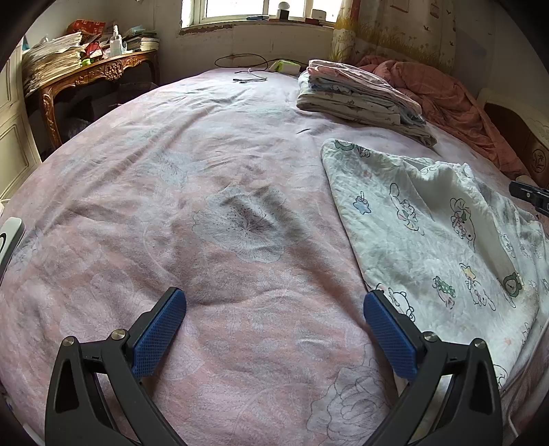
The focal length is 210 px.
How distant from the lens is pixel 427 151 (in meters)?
0.344

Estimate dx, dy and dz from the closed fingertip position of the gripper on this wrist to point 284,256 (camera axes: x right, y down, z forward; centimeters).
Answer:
(0.8, -1.7, 0.2)

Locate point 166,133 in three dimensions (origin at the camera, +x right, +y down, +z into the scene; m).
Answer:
(-0.150, -0.134, 0.247)

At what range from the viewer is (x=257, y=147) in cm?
22.9

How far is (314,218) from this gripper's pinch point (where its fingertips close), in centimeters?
5.8

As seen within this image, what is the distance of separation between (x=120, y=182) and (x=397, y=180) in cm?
28.0

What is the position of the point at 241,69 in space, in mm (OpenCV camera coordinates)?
(-169, -845, 871)

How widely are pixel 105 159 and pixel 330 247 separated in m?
0.282

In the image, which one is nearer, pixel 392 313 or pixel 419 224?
pixel 392 313

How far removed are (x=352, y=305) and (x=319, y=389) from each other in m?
0.052

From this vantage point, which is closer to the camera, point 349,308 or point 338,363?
point 338,363

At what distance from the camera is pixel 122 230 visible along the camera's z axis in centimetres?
12.3

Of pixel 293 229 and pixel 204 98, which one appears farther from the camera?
pixel 204 98

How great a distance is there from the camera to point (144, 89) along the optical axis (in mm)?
748

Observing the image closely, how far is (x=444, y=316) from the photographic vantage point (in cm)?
9.2

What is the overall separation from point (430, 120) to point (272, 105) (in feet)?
2.601

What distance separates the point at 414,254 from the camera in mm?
127

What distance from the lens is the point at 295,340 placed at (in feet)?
0.313

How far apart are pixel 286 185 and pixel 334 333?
0.406ft

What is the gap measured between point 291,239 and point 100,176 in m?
0.213

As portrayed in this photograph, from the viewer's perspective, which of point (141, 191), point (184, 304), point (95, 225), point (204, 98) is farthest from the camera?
point (204, 98)

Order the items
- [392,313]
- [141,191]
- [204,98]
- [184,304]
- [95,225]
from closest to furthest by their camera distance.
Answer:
[392,313], [184,304], [95,225], [141,191], [204,98]

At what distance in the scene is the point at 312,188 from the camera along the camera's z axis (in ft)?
0.589

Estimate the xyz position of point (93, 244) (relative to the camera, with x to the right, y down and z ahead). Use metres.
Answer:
(-0.130, 0.011, 0.111)

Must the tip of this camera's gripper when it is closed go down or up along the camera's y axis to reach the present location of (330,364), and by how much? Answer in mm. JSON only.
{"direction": "down", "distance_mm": 33}

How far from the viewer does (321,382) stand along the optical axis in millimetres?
80

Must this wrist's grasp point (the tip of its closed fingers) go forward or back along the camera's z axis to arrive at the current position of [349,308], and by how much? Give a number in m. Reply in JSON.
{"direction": "back", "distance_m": 0.021}
